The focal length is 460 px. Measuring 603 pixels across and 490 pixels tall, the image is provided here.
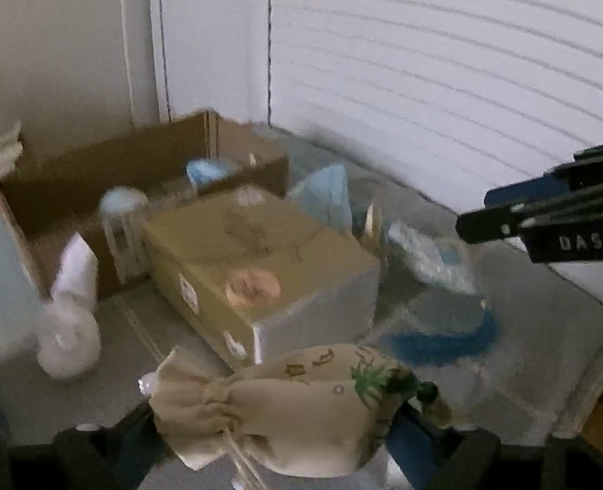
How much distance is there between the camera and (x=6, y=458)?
2.79 inches

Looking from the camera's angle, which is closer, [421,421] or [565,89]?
[421,421]

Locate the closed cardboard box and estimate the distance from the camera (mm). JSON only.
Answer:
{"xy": [259, 277], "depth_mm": 252}

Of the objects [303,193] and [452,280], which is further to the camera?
[303,193]

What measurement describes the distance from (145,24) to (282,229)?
0.862 m

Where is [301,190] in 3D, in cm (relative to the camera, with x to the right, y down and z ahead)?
(0.0, -4.7, 39.9)

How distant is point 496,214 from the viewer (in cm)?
22.9

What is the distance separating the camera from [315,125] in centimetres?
58.3

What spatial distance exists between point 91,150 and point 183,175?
0.106 metres

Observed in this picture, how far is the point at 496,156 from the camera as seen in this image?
1.308ft

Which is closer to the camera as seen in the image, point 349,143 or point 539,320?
point 539,320

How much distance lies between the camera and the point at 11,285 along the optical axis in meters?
0.332

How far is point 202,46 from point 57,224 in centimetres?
54.1

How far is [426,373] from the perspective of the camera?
0.276 m

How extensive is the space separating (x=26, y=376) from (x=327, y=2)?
0.485 metres

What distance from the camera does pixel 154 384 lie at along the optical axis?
0.130 meters

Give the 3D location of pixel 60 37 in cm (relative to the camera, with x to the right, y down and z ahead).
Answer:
(-50.4, -46.1, 82.0)

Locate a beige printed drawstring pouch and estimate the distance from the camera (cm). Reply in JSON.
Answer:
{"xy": [296, 406], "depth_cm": 12.4}

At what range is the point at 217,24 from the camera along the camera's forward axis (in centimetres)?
72.9
